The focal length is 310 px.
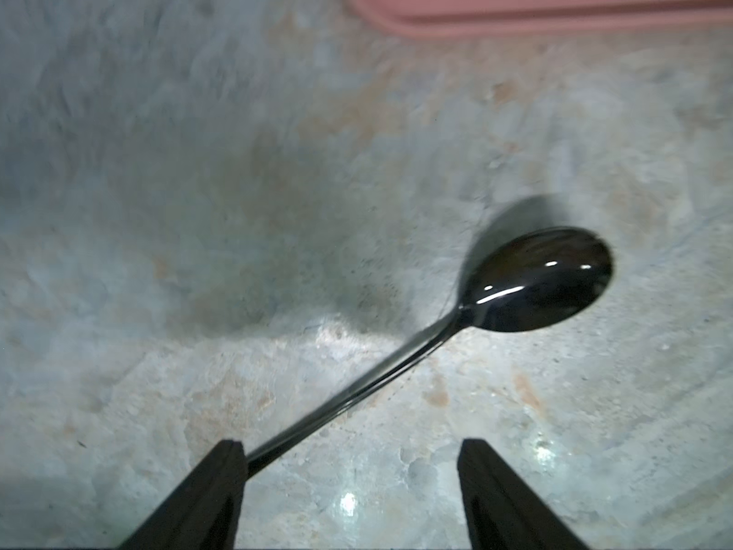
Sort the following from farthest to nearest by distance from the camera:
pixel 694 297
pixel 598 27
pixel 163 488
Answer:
pixel 163 488 > pixel 694 297 > pixel 598 27

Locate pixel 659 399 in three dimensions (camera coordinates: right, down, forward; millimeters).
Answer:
(136, 54, 150)

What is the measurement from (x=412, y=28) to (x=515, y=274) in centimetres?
9.2

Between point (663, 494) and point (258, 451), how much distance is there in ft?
0.687

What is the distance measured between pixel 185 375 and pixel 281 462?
0.211ft

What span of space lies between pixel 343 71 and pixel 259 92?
0.033m

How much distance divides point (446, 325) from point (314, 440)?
0.283 feet

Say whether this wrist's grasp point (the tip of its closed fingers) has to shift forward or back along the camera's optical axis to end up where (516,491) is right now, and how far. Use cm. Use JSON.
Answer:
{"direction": "back", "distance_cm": 2.2}

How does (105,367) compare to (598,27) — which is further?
(105,367)

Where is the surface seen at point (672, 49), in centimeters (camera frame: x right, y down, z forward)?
(10.7, -7.4, 11.4)

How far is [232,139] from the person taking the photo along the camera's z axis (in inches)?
4.68

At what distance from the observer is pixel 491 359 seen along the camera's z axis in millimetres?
144

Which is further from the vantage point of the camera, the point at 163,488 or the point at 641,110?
the point at 163,488

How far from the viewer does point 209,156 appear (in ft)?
0.394

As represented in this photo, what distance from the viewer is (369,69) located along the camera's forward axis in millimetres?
113

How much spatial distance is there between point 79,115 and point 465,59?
149mm

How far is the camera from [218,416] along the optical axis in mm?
151

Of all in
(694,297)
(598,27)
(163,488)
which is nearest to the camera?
(598,27)

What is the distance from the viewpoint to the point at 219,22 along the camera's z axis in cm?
10.9

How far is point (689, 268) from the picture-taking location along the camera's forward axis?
0.134m

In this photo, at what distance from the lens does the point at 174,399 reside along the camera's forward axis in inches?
5.82

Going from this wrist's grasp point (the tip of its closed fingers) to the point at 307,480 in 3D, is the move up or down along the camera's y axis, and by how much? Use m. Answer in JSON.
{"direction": "down", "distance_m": 0.050}

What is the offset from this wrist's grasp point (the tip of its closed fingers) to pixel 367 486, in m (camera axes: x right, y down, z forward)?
(0.005, 0.054, 0.067)

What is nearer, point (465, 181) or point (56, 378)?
point (465, 181)

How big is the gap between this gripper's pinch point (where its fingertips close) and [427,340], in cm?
6.1

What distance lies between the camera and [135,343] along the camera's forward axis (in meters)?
0.140

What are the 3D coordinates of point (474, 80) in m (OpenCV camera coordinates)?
(0.039, -0.066, 0.115)
